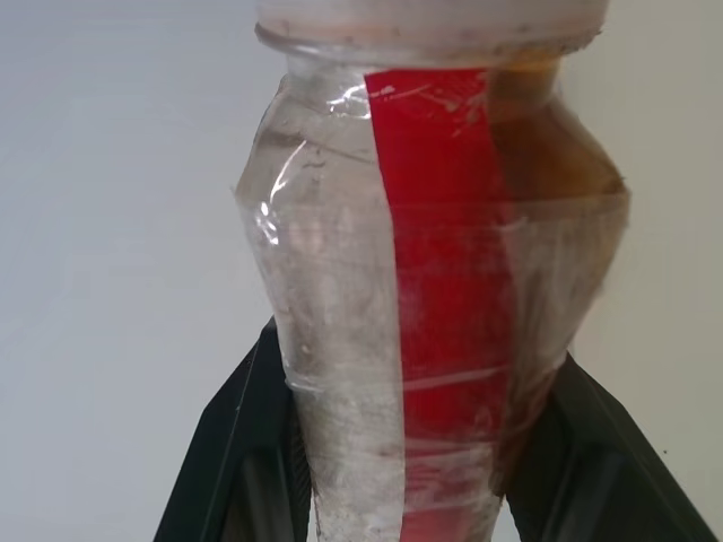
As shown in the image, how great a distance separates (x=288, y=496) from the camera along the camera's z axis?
0.07 meters

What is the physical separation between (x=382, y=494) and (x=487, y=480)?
0.055ft

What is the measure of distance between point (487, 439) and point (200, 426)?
4.2cm

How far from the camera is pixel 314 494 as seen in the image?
77 mm

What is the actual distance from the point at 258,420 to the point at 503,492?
0.04 metres

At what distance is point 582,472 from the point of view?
0.206ft

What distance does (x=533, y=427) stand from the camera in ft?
0.22

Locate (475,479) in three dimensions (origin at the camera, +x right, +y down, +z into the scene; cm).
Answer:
(1.7, 3.3, 6.9)

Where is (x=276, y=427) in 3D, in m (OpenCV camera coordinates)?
(-0.012, 0.022, 0.062)

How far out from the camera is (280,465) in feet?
0.20

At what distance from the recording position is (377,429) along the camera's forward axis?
66 mm

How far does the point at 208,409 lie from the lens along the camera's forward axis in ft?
0.21

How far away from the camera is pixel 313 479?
0.244 feet

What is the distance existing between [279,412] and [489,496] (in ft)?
0.12

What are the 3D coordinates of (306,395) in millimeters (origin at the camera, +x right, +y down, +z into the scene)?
(-8, 19, 67)

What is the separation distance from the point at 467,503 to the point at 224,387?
0.04 meters

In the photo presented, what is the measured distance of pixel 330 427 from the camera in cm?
6.8
